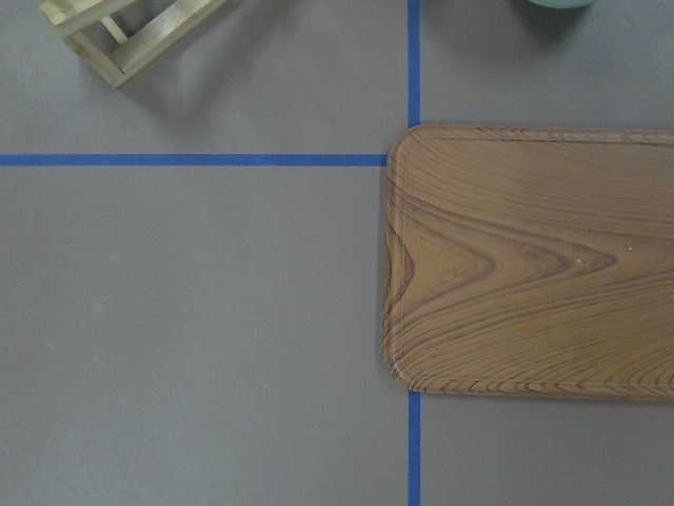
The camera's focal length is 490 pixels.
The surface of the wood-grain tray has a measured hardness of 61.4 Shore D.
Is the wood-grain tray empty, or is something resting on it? The visible part of the tray is empty.
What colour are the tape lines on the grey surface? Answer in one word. Blue
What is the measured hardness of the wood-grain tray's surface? 61.4 Shore D
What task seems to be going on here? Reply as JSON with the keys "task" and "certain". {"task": "unclear; no object is being handled in view", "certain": false}
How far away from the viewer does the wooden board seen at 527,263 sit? It's roughly 39.3 cm from the lens.
